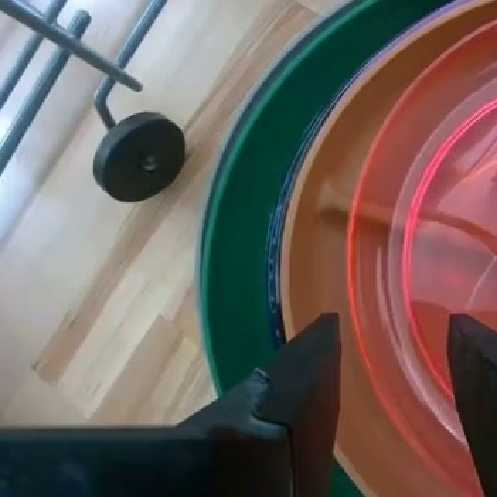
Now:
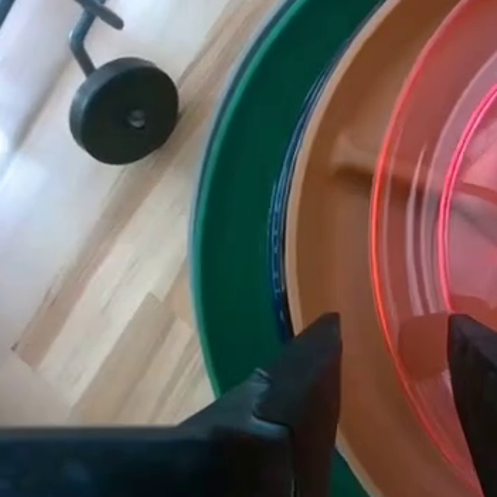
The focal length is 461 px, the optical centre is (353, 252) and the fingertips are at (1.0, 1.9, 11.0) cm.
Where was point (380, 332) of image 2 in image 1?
[357, 344]
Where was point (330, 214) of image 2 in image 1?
[316, 246]
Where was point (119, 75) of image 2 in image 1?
[136, 129]
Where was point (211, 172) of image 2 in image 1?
[216, 210]
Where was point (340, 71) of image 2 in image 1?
[324, 132]
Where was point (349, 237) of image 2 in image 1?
[333, 266]
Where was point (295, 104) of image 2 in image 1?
[287, 152]
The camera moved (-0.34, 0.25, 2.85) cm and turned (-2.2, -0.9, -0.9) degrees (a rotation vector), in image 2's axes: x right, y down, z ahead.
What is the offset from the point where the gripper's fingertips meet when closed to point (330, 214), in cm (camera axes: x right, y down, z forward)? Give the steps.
Match in image 1: (316, 246)
Lens distortion: small
Corrected for the turn = (316, 246) rotated by (2.2, 0.9, 0.9) degrees = (323, 228)
Disparity in y = 228 - 214 = 14 px
Pixels from centre = 228 - 252 = -24 px
Depth = (focal length * move down - pixels from centre * move ahead) / disparity = (461 * 0.25 - (-24) * 2.85) / 14 = (115.25 - (-68.4)) / 14 = 183.65 / 14 = 13.1 cm
Right of the camera = (x - centre x) * depth / focal length = (330 - 353) * 13.1 / 461 = -0.7 cm
Down from the camera = (y - centre y) * depth / focal length = (214 - 252) * 13.1 / 461 = -1.1 cm
From the fingertips = (right, down, depth) - fingertips = (-0.7, -1.1, 13.1) - (1.0, 1.9, 11.0) = (-1.7, -3.0, 2.1) cm
Between the fingers? no
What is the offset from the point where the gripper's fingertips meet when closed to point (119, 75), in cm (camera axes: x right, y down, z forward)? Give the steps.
Match in image 1: (136, 129)
Lens distortion: small
Corrected for the turn = (136, 129) rotated by (2.2, 0.9, 0.9) degrees = (145, 107)
Disparity in y = 107 - 75 = 32 px
Pixels from centre = 107 - 252 = -145 px
Depth = (focal length * move down - pixels from centre * move ahead) / disparity = (461 * 0.25 - (-145) * 2.85) / 32 = (115.25 - (-413.25)) / 32 = 528.5 / 32 = 16.5 cm
Right of the camera = (x - centre x) * depth / focal length = (119 - 353) * 16.5 / 461 = -8.4 cm
Down from the camera = (y - centre y) * depth / focal length = (75 - 252) * 16.5 / 461 = -6.3 cm
From the fingertips = (right, down, depth) - fingertips = (-8.4, -6.3, 16.5) - (1.0, 1.9, 11.0) = (-9.4, -8.2, 5.5) cm
Between the fingers? no
